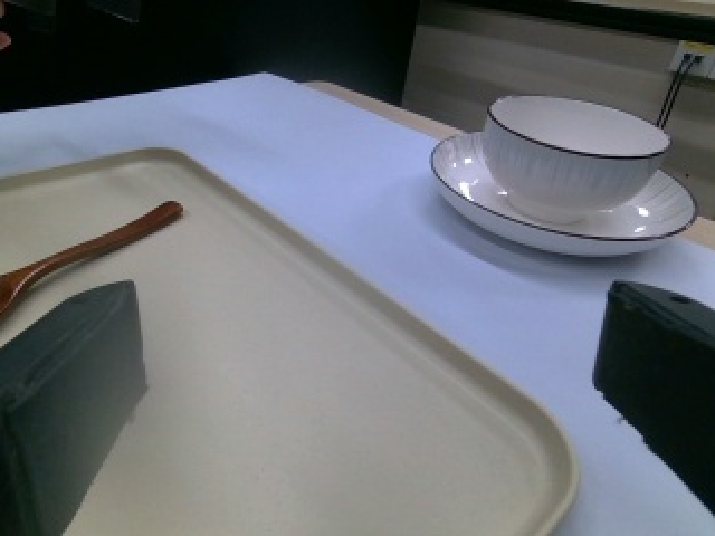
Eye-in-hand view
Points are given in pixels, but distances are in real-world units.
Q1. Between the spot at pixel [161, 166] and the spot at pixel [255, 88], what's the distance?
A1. 258 mm

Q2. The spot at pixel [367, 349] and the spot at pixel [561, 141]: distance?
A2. 247 mm

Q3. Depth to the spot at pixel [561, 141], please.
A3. 380 mm

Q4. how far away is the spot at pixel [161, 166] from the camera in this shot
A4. 383 mm

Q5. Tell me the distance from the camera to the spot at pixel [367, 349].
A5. 239 mm

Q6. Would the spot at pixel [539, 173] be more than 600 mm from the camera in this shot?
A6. No

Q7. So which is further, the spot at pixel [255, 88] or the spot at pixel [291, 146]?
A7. The spot at pixel [255, 88]

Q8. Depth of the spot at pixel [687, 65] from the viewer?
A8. 1229 mm

